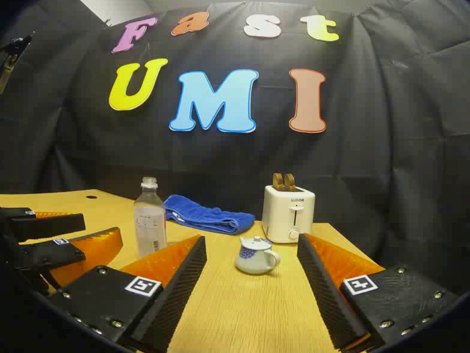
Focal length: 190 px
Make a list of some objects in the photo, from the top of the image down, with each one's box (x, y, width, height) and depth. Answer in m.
yellow letter U: [109, 58, 59, 53], 0.712 m
blue letter M: [169, 69, 90, 64], 0.737 m
clear plastic bottle: [134, 177, 33, 81], 0.277 m
white toaster: [262, 186, 53, 57], 0.470 m
blue towel: [164, 195, 91, 39], 0.635 m
white blue teapot: [235, 236, 45, 39], 0.315 m

